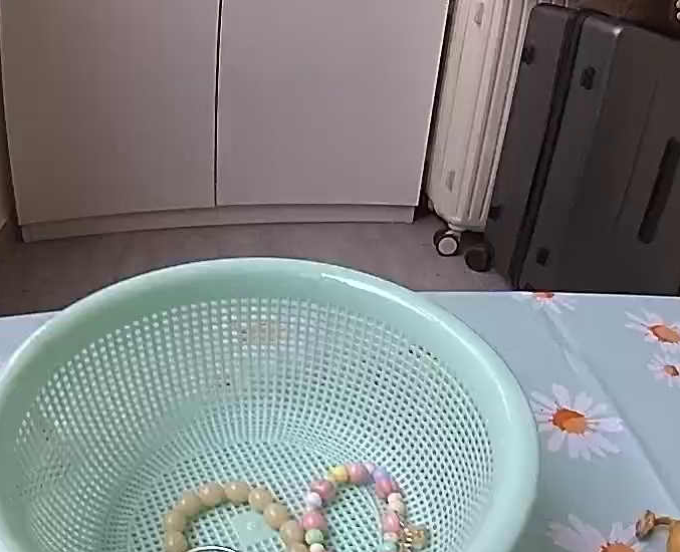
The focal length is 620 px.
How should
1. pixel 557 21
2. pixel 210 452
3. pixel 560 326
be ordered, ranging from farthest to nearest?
1. pixel 557 21
2. pixel 560 326
3. pixel 210 452

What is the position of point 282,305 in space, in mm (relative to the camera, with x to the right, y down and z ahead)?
(-27, 14, 296)

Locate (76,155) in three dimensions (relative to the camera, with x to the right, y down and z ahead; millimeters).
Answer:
(-617, -314, 1368)

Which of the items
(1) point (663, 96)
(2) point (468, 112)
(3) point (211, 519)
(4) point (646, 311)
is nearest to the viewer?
(3) point (211, 519)

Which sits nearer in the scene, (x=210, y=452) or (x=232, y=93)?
(x=210, y=452)

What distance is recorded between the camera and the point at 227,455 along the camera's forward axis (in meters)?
0.289

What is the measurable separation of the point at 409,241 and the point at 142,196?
656 millimetres

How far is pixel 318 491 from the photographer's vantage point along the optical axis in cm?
26.2

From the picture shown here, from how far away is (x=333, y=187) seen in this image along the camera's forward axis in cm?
152.8

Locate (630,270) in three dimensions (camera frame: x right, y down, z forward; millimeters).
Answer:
(557, -32, 1118)

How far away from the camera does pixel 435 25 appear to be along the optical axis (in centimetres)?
135.7

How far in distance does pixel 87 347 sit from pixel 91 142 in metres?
1.250

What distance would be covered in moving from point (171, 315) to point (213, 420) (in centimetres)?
5.9

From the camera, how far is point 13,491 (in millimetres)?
199

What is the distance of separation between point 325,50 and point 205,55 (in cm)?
26.5

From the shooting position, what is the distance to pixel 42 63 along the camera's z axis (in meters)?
1.246

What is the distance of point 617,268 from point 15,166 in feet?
4.423

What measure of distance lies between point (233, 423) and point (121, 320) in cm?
8.0

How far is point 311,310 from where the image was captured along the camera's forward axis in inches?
11.61

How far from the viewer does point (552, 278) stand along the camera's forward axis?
112.1 cm

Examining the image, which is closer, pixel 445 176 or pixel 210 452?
pixel 210 452

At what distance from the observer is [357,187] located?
5.039 ft

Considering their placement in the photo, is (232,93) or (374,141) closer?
(232,93)
